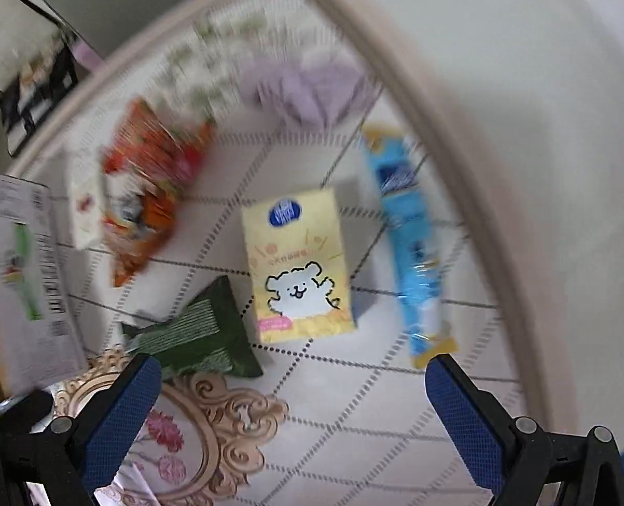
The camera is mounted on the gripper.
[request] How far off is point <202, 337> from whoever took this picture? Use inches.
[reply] Point <202, 337> sits about 8.9 inches away.
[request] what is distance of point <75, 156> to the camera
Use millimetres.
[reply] Approximately 298 millimetres.
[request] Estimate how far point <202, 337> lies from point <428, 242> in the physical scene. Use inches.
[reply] approx 6.9 inches
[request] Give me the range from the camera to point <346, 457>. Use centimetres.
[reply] Looks like 22.9 centimetres.
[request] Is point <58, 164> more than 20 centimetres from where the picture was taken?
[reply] Yes
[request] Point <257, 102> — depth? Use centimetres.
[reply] Point <257, 102> sits about 25.6 centimetres away.
